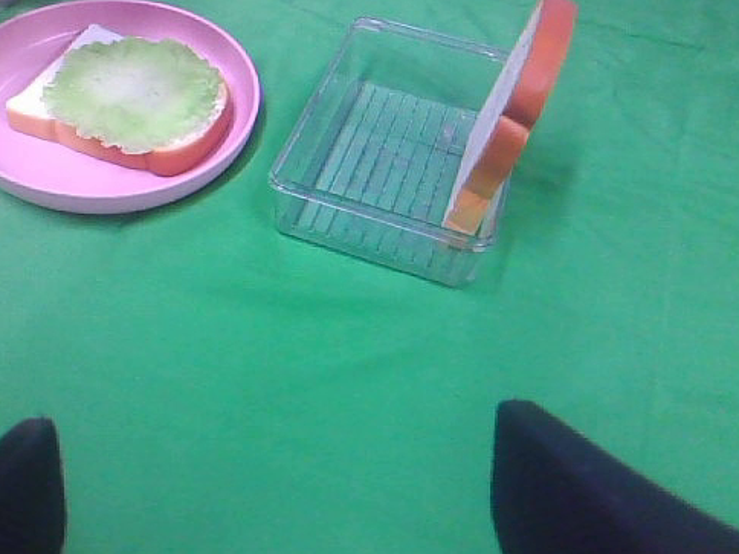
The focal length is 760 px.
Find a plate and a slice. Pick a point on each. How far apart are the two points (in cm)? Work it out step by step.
Plate: at (45, 173), depth ≈ 48.9 cm
Slice: at (133, 101), depth ≈ 49.6 cm
Difference in the image plane ≈ 7.3 cm
Depth difference = 49.6 − 48.9 = 0.7 cm
Straight-line distance = √(difference in the image plane² + depth difference²) = √(7.3² + 0.7²) = 7.3 cm
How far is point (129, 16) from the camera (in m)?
0.578
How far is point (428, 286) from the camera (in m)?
0.451
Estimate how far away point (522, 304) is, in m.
0.445
